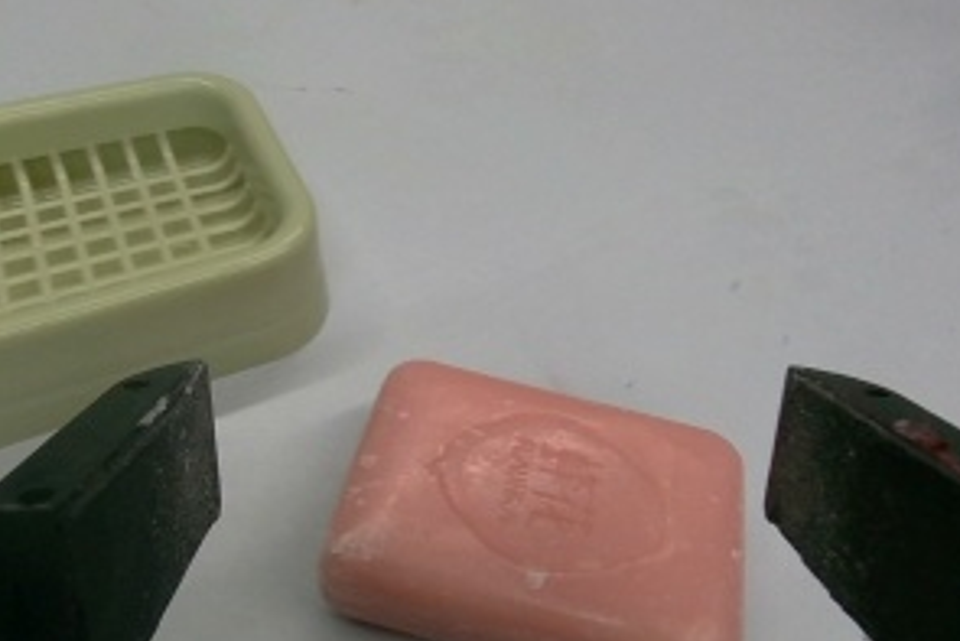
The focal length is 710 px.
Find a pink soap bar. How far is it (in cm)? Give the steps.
Pixel: (535, 541)
Endpoints: (353, 474), (741, 585)
Apparent span = √((741 - 353)² + (585 - 474)²) = 404 px
Actual span ≈ 7.3 cm
Depth = focal length · actual span / apparent span = 710 · 7.3 / 404 = 12.8 cm
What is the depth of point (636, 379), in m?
0.188
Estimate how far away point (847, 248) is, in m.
0.226
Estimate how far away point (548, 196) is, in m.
0.230
